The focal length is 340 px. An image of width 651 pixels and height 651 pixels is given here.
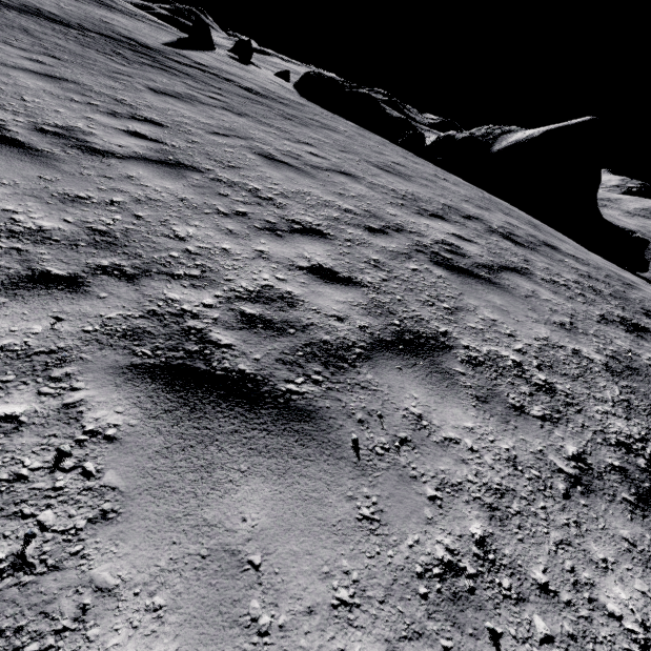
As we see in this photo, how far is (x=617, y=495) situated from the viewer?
2320mm

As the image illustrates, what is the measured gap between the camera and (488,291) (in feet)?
15.2

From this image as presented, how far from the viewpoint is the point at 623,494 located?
92.2 inches

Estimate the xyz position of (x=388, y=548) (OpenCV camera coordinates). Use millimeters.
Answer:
(299, 1050, 1583)

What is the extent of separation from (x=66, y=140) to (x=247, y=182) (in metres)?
2.22

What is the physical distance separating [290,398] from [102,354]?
1.11 meters

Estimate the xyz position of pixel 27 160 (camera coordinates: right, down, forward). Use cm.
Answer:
(-306, -170, 350)

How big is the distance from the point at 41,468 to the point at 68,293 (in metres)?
1.25

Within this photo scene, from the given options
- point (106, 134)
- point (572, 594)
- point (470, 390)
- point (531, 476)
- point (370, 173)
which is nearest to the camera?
point (572, 594)

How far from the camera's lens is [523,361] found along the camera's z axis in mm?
3407

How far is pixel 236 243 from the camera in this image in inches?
138

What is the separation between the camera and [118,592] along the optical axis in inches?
46.6

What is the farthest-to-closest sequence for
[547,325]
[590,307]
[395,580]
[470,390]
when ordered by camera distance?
1. [590,307]
2. [547,325]
3. [470,390]
4. [395,580]

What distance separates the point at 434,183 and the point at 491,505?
10438 mm

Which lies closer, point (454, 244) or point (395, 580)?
point (395, 580)

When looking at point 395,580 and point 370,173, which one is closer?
point 395,580

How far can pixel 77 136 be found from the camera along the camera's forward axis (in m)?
4.44

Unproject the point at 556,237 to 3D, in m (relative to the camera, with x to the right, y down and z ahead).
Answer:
(8.53, -3.26, 12.29)

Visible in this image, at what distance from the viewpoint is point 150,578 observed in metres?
1.24

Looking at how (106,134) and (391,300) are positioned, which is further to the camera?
(106,134)

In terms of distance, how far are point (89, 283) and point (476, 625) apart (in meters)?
2.93

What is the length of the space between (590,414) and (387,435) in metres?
2.20

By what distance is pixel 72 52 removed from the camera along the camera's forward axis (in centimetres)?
864
